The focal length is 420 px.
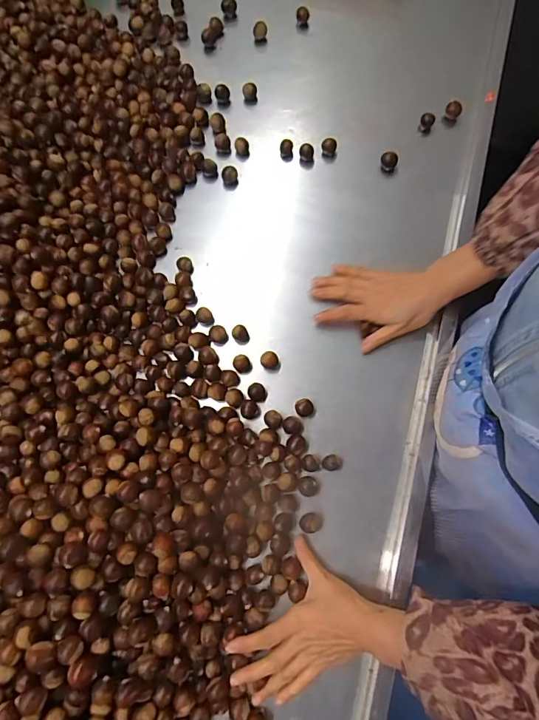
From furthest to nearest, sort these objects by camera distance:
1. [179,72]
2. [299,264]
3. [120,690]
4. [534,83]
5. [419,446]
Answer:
[534,83] → [179,72] → [299,264] → [419,446] → [120,690]

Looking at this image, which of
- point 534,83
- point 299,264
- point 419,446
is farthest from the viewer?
point 534,83

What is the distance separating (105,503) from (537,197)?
53.6cm

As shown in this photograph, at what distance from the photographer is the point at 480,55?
59.6cm

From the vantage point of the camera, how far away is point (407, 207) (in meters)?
0.584

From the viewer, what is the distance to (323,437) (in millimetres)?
519

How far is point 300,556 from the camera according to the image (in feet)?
1.568

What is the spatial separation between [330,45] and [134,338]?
1.845 ft

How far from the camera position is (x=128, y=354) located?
53.7 cm

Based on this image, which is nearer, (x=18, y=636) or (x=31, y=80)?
(x=18, y=636)

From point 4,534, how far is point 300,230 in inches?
19.76

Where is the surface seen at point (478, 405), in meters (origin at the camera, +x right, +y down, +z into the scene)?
(0.200, 0.043, 0.397)

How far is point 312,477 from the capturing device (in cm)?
50.5

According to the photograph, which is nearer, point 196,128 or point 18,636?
point 18,636

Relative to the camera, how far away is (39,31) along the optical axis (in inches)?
24.83

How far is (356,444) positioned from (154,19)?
71.5cm

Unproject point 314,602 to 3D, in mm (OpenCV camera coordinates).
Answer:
(49, 261, 449)

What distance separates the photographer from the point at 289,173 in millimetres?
610

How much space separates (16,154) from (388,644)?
0.727 metres

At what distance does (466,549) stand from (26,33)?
0.939m

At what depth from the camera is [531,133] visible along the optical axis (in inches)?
49.26

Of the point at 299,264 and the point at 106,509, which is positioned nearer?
the point at 106,509

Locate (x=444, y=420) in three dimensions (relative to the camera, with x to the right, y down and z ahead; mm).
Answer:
(180, 62, 427)
